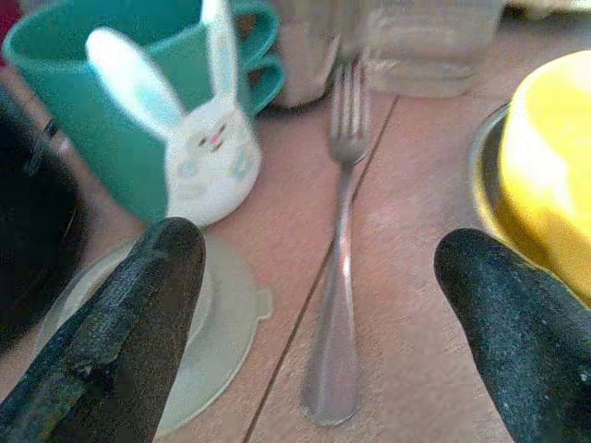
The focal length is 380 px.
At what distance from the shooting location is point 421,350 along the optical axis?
0.14 metres

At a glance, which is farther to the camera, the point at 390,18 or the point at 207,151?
the point at 390,18

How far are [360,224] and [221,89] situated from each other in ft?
0.29

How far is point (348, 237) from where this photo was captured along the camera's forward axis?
0.577ft

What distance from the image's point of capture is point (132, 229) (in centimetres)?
18.8

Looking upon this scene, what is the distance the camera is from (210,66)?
0.434ft

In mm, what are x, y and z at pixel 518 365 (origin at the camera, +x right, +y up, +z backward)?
(40, -26, -67)

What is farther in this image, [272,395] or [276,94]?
[276,94]

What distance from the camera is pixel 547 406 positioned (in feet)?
0.20

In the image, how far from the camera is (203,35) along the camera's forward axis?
0.12 meters

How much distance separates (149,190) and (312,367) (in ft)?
0.32

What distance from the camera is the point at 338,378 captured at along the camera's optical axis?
0.447 feet

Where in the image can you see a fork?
[339, 278]

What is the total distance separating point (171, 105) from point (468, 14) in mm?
193

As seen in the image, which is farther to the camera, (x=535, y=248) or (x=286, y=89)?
(x=286, y=89)

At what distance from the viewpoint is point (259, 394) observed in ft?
0.45

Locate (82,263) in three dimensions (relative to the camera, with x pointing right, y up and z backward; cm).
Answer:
(-10.4, -2.1, -17.7)

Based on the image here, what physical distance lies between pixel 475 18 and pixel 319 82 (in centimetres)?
10.3
